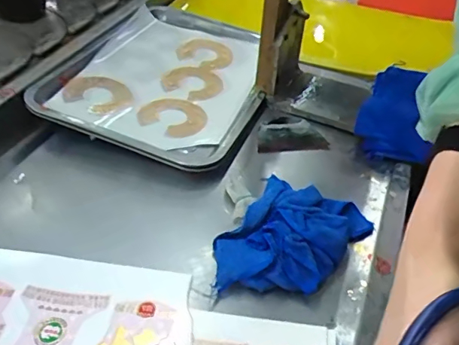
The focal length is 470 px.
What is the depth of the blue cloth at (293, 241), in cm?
45.2
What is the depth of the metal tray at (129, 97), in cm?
66.2
